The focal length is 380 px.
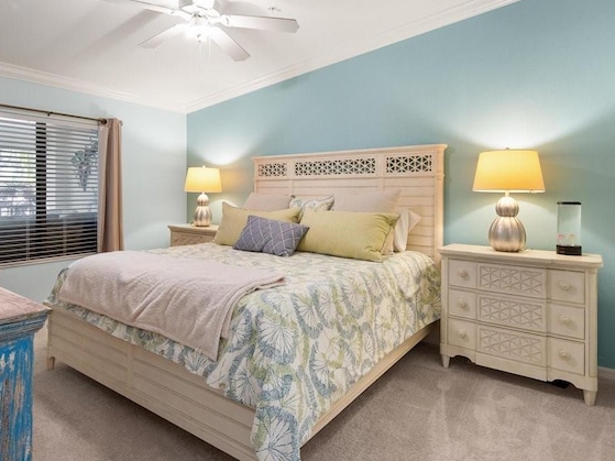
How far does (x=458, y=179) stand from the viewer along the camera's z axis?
3078 millimetres

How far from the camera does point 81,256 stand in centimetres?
416

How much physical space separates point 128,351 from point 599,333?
2.93m

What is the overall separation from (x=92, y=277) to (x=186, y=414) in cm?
98

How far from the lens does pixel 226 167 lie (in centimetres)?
470

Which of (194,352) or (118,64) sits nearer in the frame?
(194,352)

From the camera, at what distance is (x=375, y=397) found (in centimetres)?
229

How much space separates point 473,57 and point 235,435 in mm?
3020

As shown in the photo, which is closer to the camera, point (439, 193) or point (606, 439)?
point (606, 439)

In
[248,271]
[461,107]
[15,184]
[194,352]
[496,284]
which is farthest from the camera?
[15,184]

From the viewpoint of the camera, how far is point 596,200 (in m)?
2.56

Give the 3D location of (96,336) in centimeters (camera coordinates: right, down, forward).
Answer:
(-124, 62, 221)

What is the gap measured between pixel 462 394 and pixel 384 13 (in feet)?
8.99

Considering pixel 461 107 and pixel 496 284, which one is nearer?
pixel 496 284

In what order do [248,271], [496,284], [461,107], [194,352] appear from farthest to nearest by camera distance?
[461,107]
[496,284]
[248,271]
[194,352]

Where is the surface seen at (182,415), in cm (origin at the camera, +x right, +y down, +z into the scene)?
(-59, 87, 179)

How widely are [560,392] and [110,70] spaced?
15.0 ft

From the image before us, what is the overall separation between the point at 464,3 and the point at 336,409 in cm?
294

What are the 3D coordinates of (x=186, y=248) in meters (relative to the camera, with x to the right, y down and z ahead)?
(-0.98, 0.14, 3.04)

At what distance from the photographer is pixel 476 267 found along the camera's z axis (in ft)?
8.46

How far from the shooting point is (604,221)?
8.35ft

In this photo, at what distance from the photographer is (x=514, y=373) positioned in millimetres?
2498

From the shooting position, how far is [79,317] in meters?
2.24
